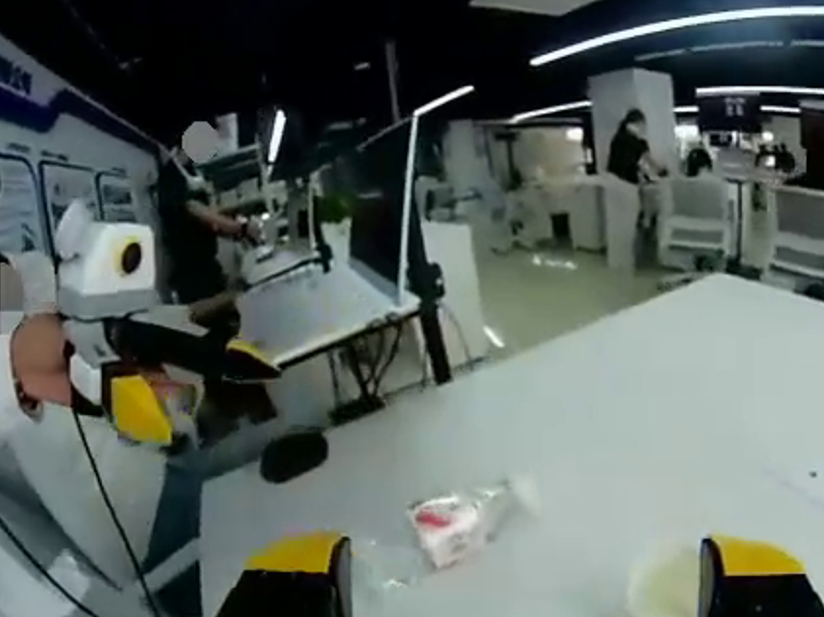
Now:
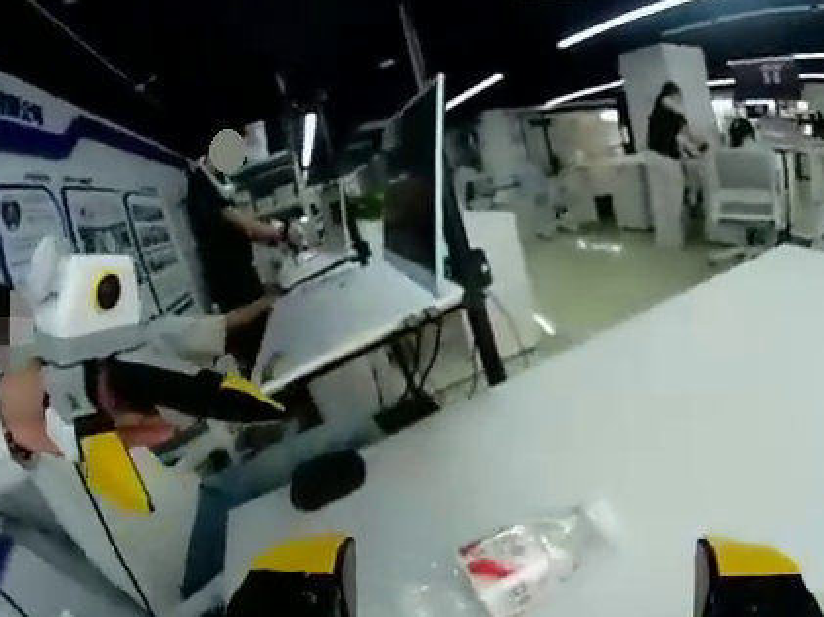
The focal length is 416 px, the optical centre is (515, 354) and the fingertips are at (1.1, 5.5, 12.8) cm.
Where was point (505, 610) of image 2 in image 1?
[444, 556]
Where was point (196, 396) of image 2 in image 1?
[203, 355]
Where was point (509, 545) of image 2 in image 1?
[449, 505]
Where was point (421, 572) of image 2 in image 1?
[374, 530]
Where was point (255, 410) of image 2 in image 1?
[257, 372]
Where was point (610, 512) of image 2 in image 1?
[534, 490]
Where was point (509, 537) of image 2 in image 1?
[450, 503]
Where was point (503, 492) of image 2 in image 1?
[448, 470]
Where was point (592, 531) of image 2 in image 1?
[516, 502]
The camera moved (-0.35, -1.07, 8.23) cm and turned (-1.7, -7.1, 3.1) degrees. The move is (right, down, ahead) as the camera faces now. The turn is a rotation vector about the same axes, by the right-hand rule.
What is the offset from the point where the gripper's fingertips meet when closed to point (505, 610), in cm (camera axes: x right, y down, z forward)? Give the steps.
Match in image 1: (444, 556)
Lens distortion: too large to triangulate
Depth ≈ 23.6 cm
Right of the camera ≈ -0.6 cm
Down from the camera ≈ 16.8 cm
From the fingertips = (right, down, depth) − fingertips = (-0.6, 16.8, 23.6) − (1.1, 5.5, 12.8) = (-1.7, 11.3, 10.8) cm
Between the fingers? no
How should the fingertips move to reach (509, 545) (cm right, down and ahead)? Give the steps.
Match in image 1: (449, 505)
Lens distortion: too large to triangulate
Depth ≈ 25.4 cm
Right of the camera ≈ -0.4 cm
Down from the camera ≈ 12.6 cm
From the fingertips = (right, down, depth) − fingertips = (-0.4, 12.6, 25.4) − (1.1, 5.5, 12.8) = (-1.5, 7.1, 12.6) cm
Between the fingers? no
